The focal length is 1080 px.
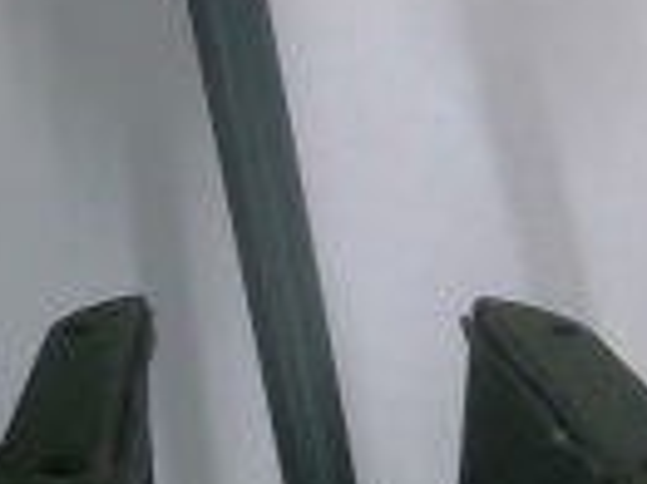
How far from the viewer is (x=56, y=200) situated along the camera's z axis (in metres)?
0.176

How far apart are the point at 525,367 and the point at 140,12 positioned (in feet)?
0.407

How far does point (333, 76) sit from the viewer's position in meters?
0.182

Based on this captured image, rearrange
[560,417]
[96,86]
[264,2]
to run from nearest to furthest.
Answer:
1. [560,417]
2. [264,2]
3. [96,86]

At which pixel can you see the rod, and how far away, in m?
(293, 372), 0.091 m

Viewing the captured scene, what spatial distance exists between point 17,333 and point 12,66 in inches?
1.94

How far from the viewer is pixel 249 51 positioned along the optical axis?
0.098m

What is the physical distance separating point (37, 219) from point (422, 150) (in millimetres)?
64

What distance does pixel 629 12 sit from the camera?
18.4 cm

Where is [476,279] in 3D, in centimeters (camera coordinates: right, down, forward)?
(2.3, 0.6, 16.8)

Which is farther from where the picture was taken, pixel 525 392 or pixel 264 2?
pixel 264 2

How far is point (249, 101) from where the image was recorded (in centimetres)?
9.0

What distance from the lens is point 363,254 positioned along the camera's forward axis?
0.170 m

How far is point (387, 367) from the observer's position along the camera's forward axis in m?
0.163

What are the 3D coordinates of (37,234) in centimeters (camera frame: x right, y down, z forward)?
(-4.7, -0.1, 17.4)

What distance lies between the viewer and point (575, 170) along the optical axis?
174 millimetres

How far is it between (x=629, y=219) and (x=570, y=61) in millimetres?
29
